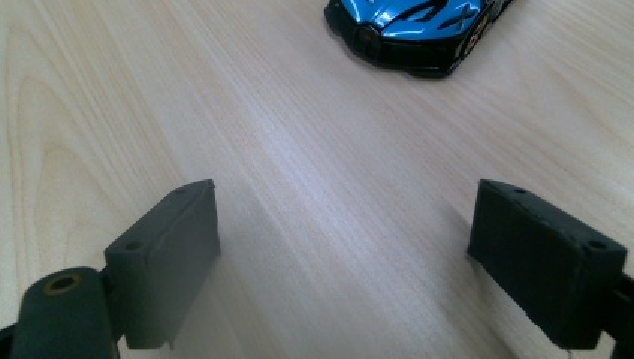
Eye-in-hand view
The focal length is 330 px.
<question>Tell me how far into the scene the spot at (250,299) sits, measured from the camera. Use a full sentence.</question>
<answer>The spot at (250,299) appears at a camera distance of 9.5 centimetres.</answer>
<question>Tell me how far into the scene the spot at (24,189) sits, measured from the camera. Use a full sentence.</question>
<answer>The spot at (24,189) appears at a camera distance of 11.3 centimetres.</answer>
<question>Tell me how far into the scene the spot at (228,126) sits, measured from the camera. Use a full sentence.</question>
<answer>The spot at (228,126) appears at a camera distance of 12.5 centimetres.</answer>
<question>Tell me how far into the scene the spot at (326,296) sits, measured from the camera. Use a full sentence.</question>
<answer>The spot at (326,296) appears at a camera distance of 9.5 centimetres.</answer>
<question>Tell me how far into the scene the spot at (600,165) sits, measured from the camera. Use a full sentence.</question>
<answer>The spot at (600,165) appears at a camera distance of 11.6 centimetres.</answer>
